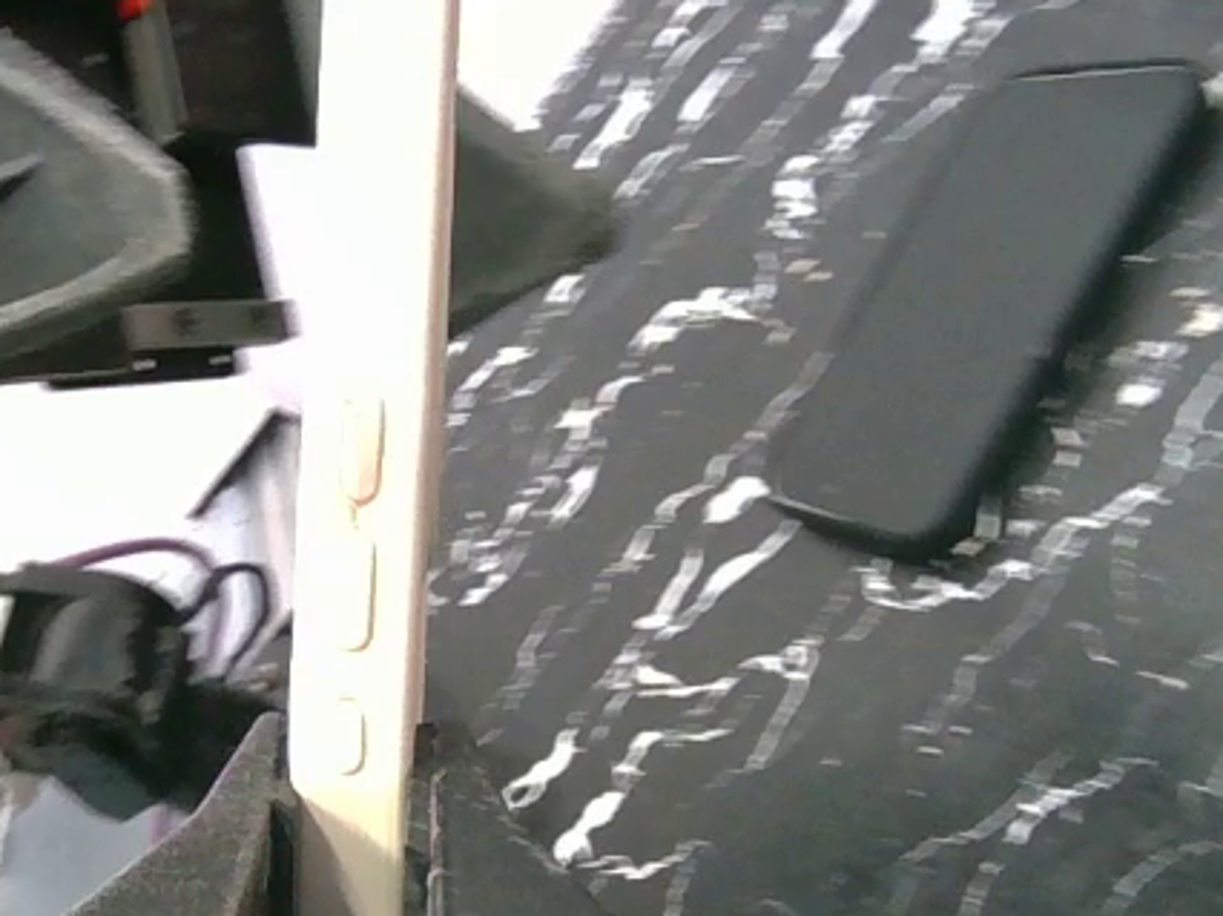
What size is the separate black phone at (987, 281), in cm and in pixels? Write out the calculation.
Physical size ~ 15.2 cm
Opposite edges: (842, 538), (1110, 67)
Size in pixels = sqrt((1110 - 842)**2 + (538 - 67)**2) = 542 px
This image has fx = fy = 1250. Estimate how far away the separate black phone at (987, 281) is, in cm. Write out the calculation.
Distance = focal length * physical size / size in pixels = 1250 * 15.2 / 542 = 35.1 cm
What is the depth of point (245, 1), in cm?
27.8
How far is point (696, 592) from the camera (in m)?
0.408
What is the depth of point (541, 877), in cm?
9.5
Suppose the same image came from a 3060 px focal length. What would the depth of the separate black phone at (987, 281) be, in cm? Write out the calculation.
Distance = focal length * physical size / size in pixels = 3060 * 15.2 / 542 = 85.8 cm
